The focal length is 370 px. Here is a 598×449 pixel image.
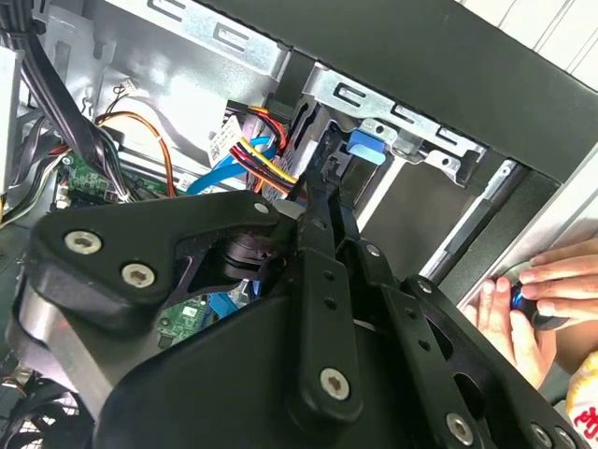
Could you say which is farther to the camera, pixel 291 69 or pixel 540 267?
pixel 540 267

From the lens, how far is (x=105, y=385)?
2.38 inches

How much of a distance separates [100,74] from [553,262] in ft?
1.452

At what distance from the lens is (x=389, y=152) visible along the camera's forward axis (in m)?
0.169

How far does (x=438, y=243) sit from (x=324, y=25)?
0.382ft

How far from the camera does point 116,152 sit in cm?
23.5

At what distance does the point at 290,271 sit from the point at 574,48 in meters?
0.343

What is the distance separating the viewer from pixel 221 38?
0.410 ft

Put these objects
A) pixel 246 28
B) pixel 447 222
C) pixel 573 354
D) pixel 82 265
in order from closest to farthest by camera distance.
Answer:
pixel 82 265
pixel 246 28
pixel 447 222
pixel 573 354

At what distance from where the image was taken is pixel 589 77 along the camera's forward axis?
314 millimetres

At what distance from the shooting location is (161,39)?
27.1 centimetres

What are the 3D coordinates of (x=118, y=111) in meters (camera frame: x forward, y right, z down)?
(0.275, -0.134, -0.083)

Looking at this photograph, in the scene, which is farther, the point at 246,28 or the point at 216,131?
the point at 216,131

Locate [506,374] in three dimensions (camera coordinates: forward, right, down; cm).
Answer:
(9.2, 5.2, 3.8)

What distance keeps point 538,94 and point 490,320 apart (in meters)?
0.337

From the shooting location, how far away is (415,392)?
70 mm

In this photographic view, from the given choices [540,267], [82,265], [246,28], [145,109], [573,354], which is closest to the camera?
[82,265]

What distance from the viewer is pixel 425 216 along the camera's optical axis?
0.227 metres

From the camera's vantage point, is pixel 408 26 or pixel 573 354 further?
pixel 573 354

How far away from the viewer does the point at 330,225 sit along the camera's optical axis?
4.89 inches

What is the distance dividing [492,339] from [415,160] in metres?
0.334

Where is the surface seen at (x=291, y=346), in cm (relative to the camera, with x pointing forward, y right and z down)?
(7.2, -0.1, 2.4)
